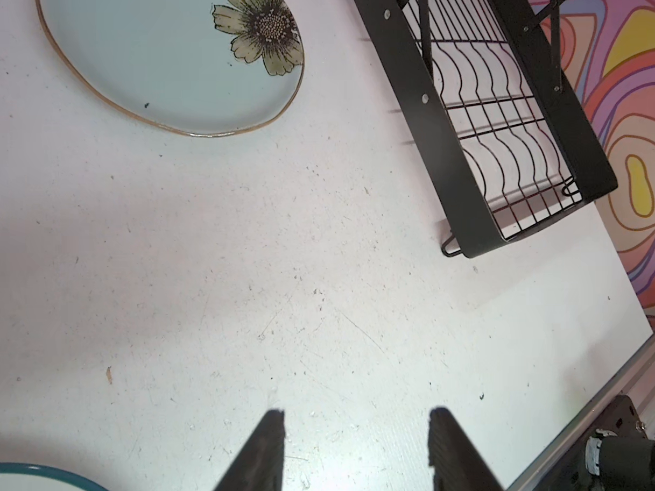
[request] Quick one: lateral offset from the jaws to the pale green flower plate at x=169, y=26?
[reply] Estimate: 161mm to the left.
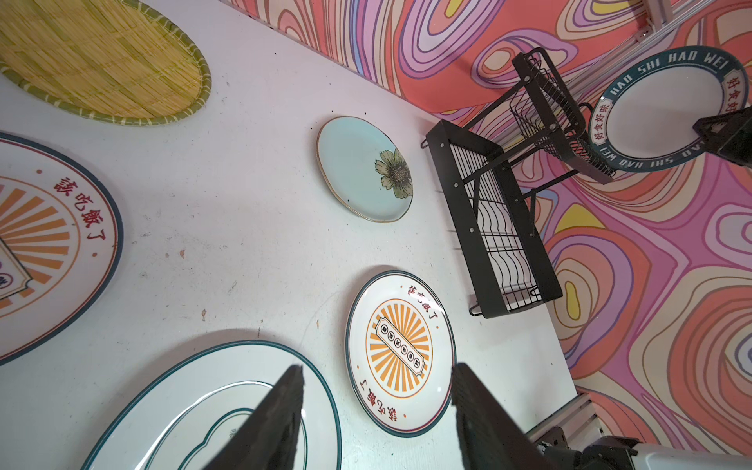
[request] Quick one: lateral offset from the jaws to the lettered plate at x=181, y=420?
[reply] Estimate: 168mm to the left.
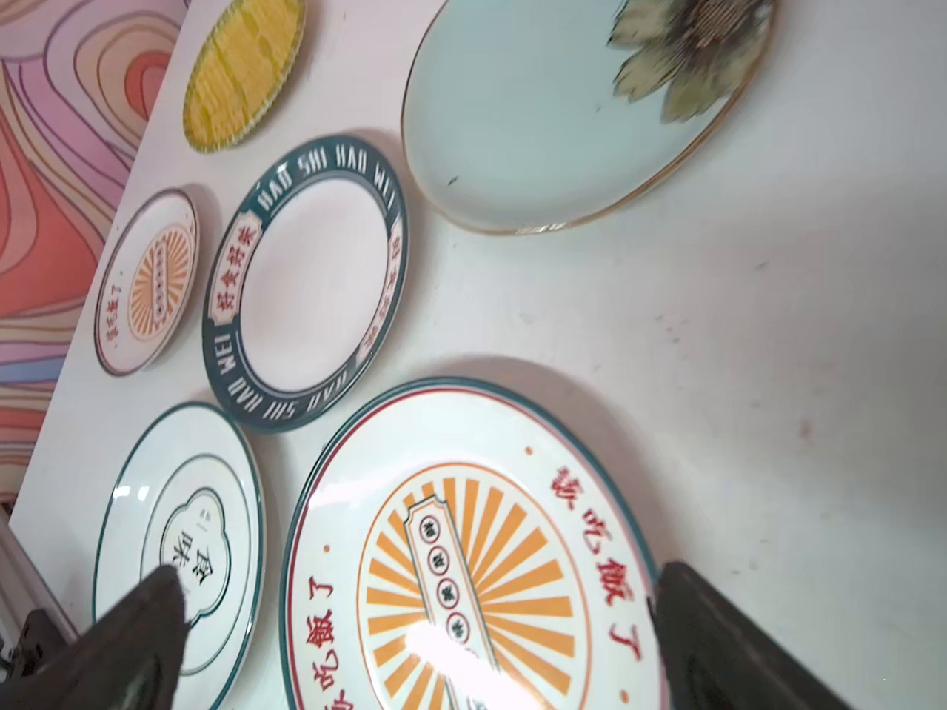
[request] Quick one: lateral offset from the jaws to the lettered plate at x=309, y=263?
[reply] Estimate: 87mm to the left.
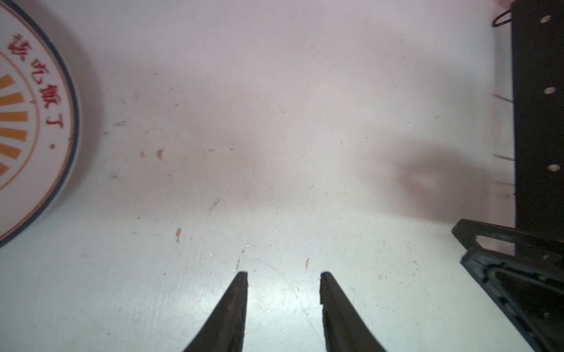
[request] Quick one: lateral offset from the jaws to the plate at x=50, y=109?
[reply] Estimate: 159mm to the left.
